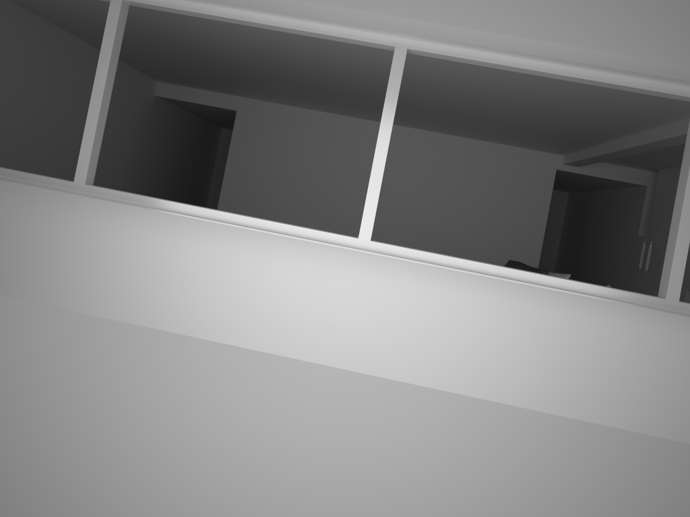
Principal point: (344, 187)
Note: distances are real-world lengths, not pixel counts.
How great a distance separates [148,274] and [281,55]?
2832mm

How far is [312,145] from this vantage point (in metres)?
9.62

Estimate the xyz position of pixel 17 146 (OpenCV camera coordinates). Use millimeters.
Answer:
(-3607, -452, 6542)

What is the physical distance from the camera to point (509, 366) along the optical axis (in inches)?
159

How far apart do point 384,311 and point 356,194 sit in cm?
547

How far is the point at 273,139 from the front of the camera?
380 inches

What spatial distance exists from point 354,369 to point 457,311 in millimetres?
816

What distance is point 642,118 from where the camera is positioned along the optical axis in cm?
581

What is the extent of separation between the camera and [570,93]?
541 cm

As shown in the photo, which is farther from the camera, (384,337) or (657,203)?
(657,203)

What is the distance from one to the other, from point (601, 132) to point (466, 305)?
151 inches

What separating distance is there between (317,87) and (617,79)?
4.35 metres

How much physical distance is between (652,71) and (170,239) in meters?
3.55

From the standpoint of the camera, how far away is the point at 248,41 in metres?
5.78

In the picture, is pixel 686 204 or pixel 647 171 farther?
pixel 647 171

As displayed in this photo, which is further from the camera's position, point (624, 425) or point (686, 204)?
point (624, 425)

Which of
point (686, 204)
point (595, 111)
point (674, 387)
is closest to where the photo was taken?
point (686, 204)

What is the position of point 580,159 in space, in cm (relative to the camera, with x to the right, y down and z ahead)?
(336, -40, 847)

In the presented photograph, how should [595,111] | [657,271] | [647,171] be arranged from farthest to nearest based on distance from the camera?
[647,171]
[657,271]
[595,111]

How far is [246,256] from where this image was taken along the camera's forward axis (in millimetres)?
4204

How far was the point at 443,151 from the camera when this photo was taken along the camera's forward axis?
9464mm

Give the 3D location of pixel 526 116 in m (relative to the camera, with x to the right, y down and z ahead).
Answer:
(2.09, -0.81, 6.84)

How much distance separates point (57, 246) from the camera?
430 cm
